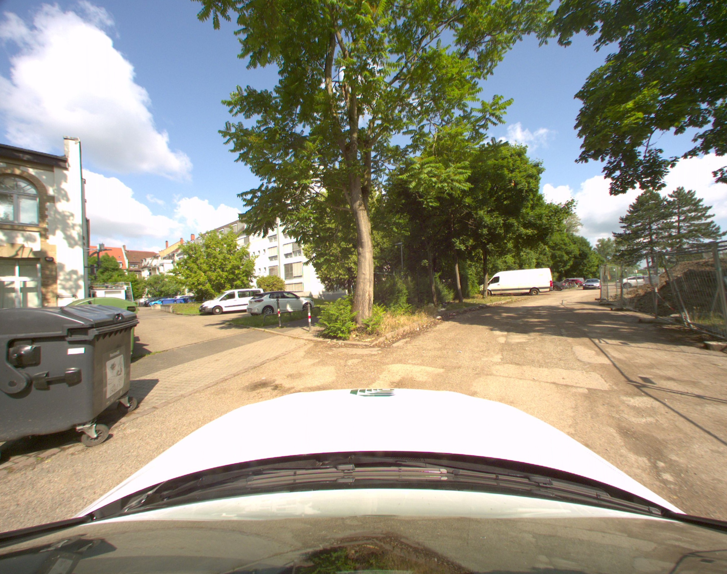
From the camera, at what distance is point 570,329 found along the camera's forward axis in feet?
25.9

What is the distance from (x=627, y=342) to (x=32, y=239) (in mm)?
21504

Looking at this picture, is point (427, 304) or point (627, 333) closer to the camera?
point (627, 333)

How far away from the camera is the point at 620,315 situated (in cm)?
1001

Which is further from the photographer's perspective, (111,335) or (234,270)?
(234,270)

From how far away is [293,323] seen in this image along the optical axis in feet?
38.2

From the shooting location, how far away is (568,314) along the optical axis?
10978 mm

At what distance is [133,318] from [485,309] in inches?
574

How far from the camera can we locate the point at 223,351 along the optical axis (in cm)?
700

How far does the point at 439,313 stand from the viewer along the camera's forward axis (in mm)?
12741

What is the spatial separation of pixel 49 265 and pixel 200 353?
40.6 feet

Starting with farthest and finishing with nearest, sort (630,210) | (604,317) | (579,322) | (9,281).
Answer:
(630,210)
(9,281)
(604,317)
(579,322)

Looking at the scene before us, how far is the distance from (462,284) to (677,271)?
19.0 metres

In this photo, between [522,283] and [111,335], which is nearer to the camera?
[111,335]

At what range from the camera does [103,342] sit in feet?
9.96

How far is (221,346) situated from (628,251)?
7135 cm

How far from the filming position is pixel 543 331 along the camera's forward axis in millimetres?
7893

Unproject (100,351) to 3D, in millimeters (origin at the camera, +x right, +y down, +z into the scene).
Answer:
(-2997, 730, 3044)

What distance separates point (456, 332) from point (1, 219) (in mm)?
18609

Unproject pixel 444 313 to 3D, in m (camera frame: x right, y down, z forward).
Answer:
(3.65, 1.32, 13.08)

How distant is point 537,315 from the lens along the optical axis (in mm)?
11017

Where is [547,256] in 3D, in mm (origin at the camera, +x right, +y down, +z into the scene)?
(30981, -4912, 47087)

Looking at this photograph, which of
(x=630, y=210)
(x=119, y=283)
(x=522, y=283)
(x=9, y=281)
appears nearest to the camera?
(x=9, y=281)
